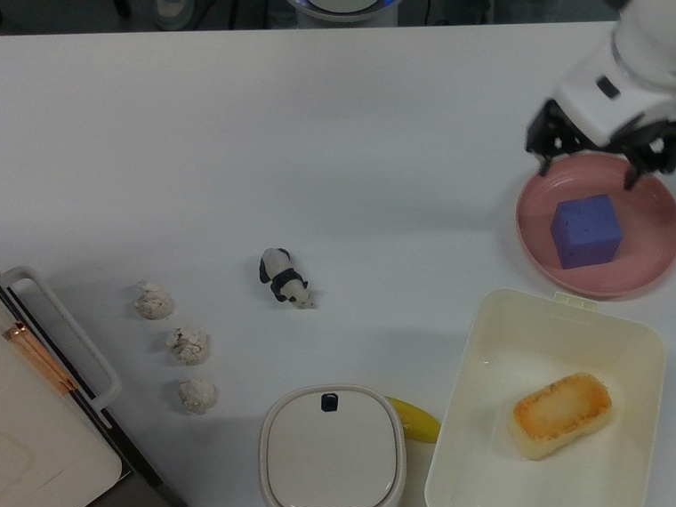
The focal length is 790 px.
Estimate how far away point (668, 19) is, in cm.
57.1
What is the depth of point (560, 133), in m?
0.797
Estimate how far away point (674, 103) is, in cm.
65.3
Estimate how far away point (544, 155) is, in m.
0.802
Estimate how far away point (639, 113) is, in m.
0.640
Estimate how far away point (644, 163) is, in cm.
78.5
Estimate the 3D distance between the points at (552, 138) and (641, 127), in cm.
12.1
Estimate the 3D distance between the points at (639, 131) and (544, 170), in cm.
14.2
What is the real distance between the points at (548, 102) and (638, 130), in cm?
9.6
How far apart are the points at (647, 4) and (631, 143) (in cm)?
15.9
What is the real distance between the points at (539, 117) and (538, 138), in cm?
2.0
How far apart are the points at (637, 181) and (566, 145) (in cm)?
10.6
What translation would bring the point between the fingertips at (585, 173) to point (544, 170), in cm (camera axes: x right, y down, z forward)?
-4.7, 0.0, -1.8
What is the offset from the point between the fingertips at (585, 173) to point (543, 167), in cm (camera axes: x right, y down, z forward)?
-4.9, -0.3, -1.9
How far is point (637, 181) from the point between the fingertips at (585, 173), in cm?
5.4
